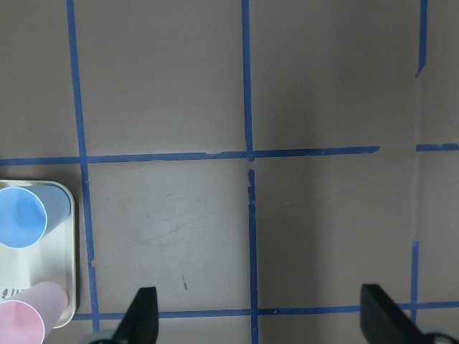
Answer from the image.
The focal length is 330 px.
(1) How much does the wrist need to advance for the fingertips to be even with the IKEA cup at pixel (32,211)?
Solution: 30.8 cm
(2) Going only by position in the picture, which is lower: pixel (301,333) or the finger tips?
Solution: pixel (301,333)
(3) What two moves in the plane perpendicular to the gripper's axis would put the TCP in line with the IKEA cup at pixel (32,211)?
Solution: 29.5 cm to the left, then 2.9 cm down
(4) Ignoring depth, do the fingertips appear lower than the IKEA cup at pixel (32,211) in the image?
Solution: yes
